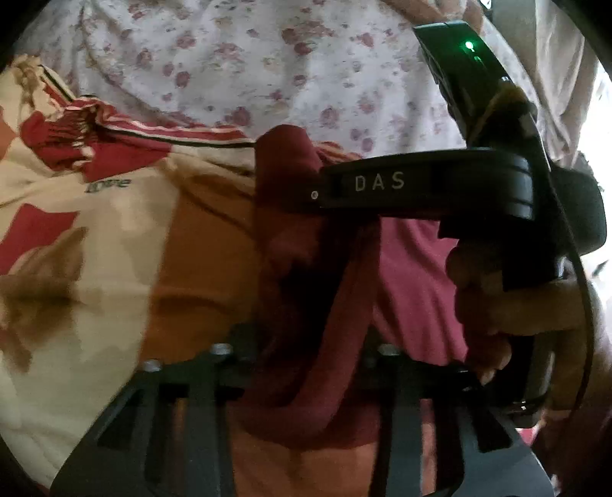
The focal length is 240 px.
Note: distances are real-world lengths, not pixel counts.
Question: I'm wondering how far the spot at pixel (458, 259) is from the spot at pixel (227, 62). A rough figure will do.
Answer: about 304 millimetres

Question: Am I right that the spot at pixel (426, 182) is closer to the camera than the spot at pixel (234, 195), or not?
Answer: yes

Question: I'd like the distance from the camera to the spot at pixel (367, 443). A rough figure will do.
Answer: about 98 millimetres

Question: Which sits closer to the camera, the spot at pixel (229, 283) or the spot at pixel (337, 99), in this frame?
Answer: the spot at pixel (229, 283)

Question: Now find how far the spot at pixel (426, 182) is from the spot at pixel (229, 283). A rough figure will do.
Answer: about 127 millimetres

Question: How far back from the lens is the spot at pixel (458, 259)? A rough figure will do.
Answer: about 92 millimetres

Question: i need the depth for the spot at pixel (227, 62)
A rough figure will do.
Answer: about 206 millimetres

